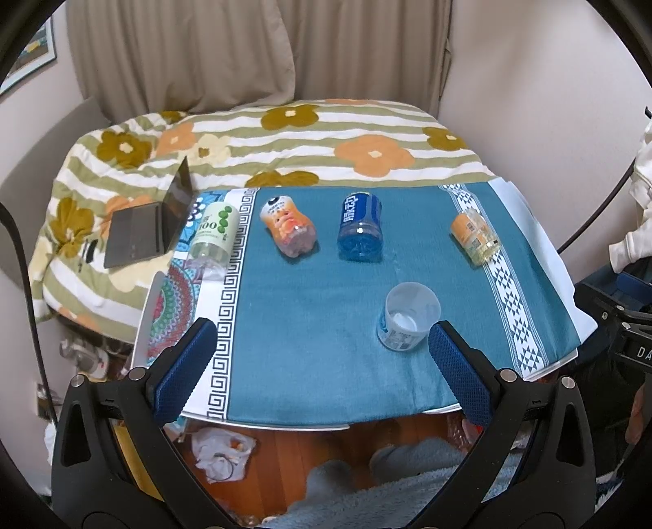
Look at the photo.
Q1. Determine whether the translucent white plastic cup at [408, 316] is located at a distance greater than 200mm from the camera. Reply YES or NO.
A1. YES

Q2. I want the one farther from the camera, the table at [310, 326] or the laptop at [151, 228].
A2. the laptop

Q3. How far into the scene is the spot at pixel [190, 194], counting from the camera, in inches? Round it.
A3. about 28in

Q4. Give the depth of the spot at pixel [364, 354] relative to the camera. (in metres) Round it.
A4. about 0.28m

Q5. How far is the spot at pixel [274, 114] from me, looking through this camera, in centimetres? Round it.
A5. about 102cm

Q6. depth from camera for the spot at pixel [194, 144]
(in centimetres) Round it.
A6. about 94cm

